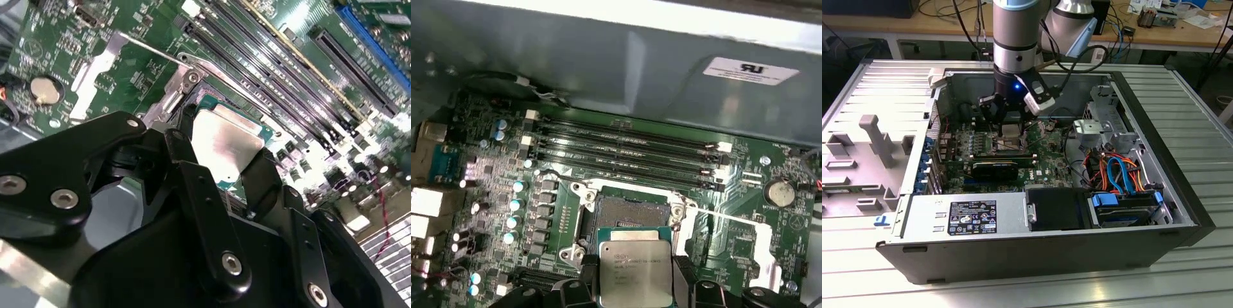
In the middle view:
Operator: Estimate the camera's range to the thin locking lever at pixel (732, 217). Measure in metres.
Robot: Roughly 0.202 m from the viewpoint.
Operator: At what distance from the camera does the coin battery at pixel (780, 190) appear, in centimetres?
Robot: Roughly 19.6 cm.
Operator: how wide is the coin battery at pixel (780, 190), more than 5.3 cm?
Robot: no
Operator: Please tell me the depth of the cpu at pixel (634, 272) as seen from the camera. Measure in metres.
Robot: 0.150 m.
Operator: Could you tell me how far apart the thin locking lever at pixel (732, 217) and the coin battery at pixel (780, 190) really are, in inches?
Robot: Best guess: 1.6 in.
